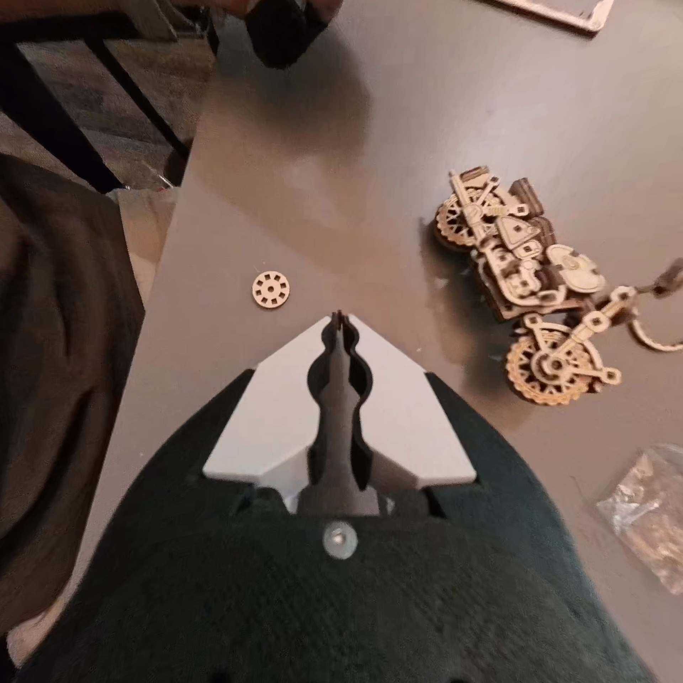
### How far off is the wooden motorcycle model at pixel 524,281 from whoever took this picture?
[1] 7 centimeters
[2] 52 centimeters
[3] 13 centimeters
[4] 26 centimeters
[3] 13 centimeters

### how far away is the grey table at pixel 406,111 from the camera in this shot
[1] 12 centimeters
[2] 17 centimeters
[2] 17 centimeters

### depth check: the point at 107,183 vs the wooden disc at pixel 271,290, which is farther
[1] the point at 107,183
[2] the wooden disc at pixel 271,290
[1] the point at 107,183

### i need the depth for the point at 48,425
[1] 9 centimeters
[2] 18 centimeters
[2] 18 centimeters

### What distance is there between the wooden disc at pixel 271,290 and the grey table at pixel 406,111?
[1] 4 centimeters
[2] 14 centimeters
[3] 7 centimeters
[2] 14 centimeters

